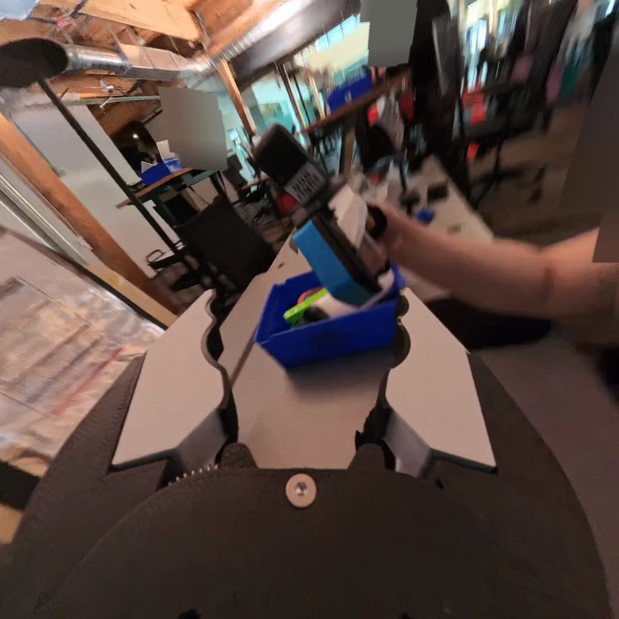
Need depth of the blue bin at (328, 338) from the camera. Round it.
47 cm.
Which is farther out, the eraser at (329, 268) or pixel (563, 283)?
Pixel (563, 283).
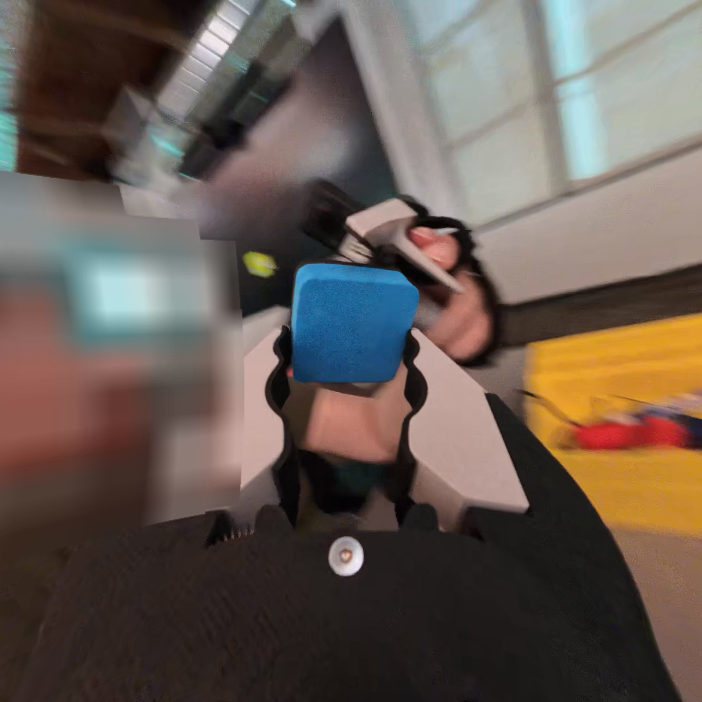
Need depth of pixel (572, 154) from the camera. Round it.
206 cm.
Which is farther out, the blue-and-black eraser at (351, 327) or pixel (74, 154)?
Pixel (74, 154).
